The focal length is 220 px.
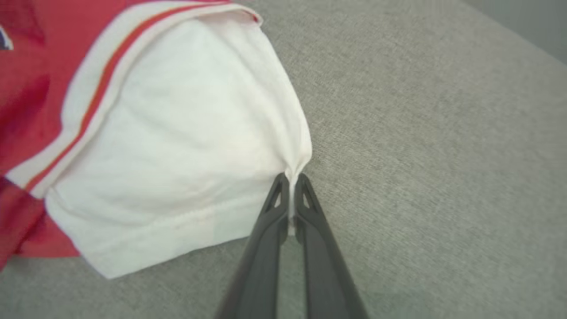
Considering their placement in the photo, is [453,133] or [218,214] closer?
[218,214]

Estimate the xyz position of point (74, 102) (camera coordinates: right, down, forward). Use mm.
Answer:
(-116, -31, 116)

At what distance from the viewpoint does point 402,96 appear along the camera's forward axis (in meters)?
0.14

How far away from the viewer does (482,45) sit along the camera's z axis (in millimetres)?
154

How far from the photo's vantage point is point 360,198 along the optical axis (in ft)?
0.39

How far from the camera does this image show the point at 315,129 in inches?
5.01

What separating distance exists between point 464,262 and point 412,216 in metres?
0.04

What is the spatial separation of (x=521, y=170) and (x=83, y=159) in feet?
0.84

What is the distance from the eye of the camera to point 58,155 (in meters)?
0.11

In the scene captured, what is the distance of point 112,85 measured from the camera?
0.379 ft

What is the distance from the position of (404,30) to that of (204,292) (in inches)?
8.12

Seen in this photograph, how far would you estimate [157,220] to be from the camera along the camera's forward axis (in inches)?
4.37

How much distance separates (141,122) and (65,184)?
0.160 feet

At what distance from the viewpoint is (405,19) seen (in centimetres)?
15.3

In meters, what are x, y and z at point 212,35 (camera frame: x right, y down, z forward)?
(-0.039, -0.069, 0.119)

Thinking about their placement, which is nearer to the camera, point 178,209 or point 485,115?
point 178,209

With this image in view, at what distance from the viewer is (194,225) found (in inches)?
4.41

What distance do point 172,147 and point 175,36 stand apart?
6.2 centimetres

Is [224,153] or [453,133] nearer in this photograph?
[224,153]

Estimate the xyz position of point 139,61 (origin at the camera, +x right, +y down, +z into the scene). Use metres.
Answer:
(-0.080, -0.054, 0.118)

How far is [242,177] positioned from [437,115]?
0.412 feet
